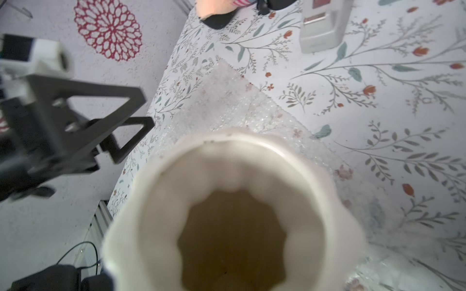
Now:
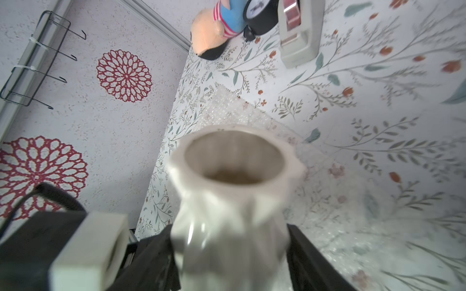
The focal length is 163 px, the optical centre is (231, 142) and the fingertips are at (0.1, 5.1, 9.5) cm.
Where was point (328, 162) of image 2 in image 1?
[337, 163]
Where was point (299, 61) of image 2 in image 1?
[318, 47]
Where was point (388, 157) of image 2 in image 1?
[404, 167]
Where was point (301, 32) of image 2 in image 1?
[330, 12]
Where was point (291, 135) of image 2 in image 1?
[298, 128]
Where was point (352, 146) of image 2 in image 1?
[366, 150]
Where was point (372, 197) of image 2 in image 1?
[380, 206]
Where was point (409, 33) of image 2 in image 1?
[451, 36]
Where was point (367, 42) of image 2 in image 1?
[400, 38]
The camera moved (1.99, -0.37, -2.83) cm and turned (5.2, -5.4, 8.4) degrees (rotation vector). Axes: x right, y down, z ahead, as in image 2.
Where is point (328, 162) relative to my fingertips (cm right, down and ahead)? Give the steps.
Same point in image 1: (337, 163)
Lens distortion: small
With the camera's turn undone = (337, 163) rotated by (-5.2, 5.4, -8.4) degrees = (365, 162)
Disparity in x = 365 - 328 = 37 px
Pixels from centre = 365 - 231 = 134 px
Depth = (focal length * move right - pixels from centre * move ahead) / disparity = (163 * 1.99 - 134 * (-2.83)) / 37 = (324.37 - (-379.22)) / 37 = 703.59 / 37 = 19.0 cm
Right of the camera: about 11.4 cm
Down from the camera: about 2.2 cm
From the fingertips = (right, down, depth) - fingertips = (11.4, 2.2, 19.0) - (0.1, 5.1, 9.5) = (11.3, -2.9, 9.5) cm
Would the fingertips close on that exact spot? no
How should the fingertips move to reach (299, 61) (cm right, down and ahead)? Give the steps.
Same point in image 1: (318, 47)
Lens distortion: small, but non-square pixels can throw off triangulation
Depth: about 26.1 cm
Right of the camera: about 10.9 cm
Down from the camera: about -12.1 cm
From the fingertips = (right, down, depth) - fingertips = (10.9, -12.1, 26.1) - (0.1, 5.1, 9.5) = (10.8, -17.2, 16.6) cm
Would the fingertips close on that exact spot? no
